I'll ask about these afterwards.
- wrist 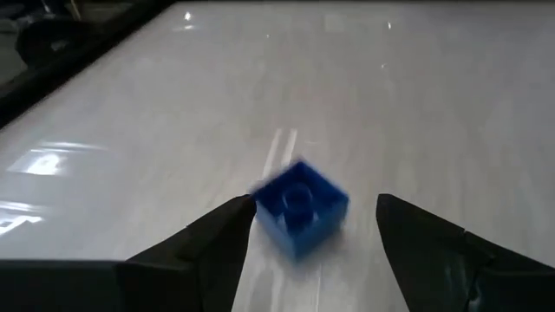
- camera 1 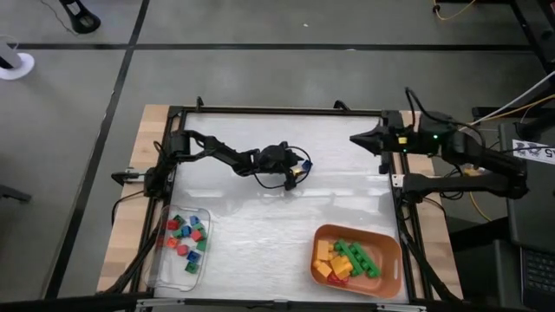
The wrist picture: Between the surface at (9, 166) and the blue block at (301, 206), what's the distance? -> Approx. 7.9 in
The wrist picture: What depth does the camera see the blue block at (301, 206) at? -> Approx. 4.9 in
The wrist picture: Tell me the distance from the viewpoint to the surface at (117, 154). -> Approx. 7.3 in
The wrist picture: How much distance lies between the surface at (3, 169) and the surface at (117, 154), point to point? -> Approx. 3.0 in
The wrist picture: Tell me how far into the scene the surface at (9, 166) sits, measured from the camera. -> Approx. 7.3 in
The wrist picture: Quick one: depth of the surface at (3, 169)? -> Approx. 7.3 in
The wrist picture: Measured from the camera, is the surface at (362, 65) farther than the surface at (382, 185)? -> Yes
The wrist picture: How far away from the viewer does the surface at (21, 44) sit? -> Approx. 10.7 in
